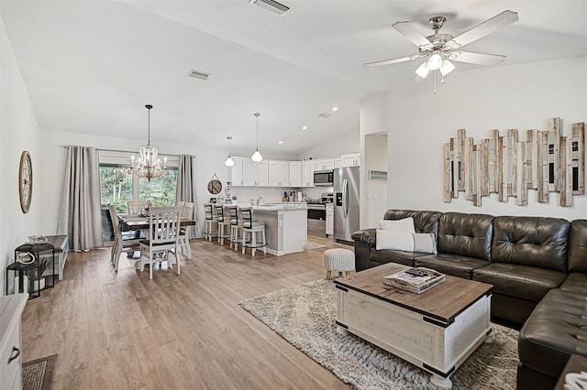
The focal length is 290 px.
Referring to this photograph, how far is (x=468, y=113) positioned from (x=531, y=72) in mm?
757

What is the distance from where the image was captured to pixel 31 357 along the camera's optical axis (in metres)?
2.18

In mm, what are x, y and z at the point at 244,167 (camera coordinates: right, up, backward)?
(-1409, 777, -8258)

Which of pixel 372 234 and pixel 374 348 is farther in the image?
pixel 372 234

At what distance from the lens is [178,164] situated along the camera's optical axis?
7.33 metres

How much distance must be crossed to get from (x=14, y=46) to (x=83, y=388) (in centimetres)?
375

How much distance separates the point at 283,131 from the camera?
7375mm

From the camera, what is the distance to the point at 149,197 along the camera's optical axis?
7055 mm

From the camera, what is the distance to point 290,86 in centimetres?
506

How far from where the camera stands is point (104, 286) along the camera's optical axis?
380 centimetres

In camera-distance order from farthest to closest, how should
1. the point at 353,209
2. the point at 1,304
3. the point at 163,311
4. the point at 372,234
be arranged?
the point at 353,209 → the point at 372,234 → the point at 163,311 → the point at 1,304

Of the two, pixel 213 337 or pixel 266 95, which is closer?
pixel 213 337

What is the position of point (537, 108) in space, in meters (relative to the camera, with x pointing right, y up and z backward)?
(2.84, 1.01, -3.34)

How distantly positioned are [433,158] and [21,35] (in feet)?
17.4

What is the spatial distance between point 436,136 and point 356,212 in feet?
8.98

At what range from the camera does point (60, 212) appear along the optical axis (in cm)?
589

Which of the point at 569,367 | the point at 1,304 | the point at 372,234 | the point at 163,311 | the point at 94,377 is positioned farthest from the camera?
the point at 372,234

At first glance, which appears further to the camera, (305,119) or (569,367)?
(305,119)

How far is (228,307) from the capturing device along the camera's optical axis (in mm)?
3107

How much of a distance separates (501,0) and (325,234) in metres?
6.04

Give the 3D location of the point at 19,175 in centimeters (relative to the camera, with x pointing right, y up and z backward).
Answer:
(-325, 23, -341)

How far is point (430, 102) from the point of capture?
170 inches

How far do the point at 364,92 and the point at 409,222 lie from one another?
2.92 meters
